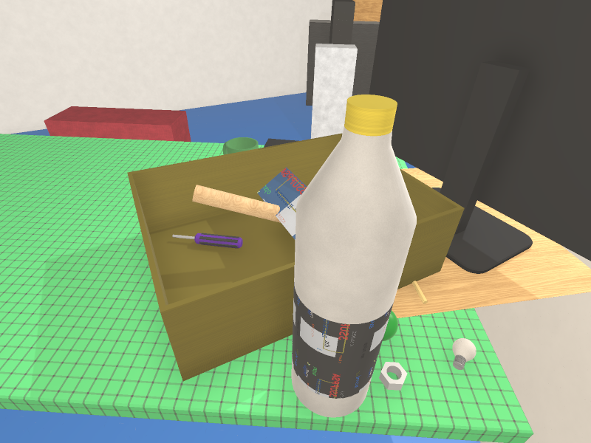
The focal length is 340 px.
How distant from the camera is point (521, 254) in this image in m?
0.568

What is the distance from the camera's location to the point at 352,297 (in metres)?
0.241

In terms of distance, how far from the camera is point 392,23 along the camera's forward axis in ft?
2.013

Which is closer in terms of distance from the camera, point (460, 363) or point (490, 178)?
point (460, 363)

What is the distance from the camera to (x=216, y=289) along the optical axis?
330 mm

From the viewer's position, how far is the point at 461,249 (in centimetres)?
56.0

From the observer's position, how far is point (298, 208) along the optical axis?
0.243m

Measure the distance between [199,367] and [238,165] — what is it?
0.344 meters

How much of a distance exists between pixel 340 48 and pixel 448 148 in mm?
1980

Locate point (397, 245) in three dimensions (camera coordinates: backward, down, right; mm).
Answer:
(-221, 16, 67)

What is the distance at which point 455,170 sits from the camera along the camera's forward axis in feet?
1.825

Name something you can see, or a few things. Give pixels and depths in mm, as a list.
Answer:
- bulb (462, 352): 392 mm
- nut (389, 381): 369 mm
- screwdriver (215, 240): 550 mm
- bottle (349, 261): 221 mm

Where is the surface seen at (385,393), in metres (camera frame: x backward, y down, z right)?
(-0.371, 0.191, 0.100)

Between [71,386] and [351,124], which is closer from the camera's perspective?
[351,124]

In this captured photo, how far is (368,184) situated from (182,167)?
0.419m

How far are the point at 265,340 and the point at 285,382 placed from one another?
0.053m

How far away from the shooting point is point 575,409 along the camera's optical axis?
0.673m

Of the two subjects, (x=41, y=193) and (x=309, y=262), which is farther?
(x=41, y=193)
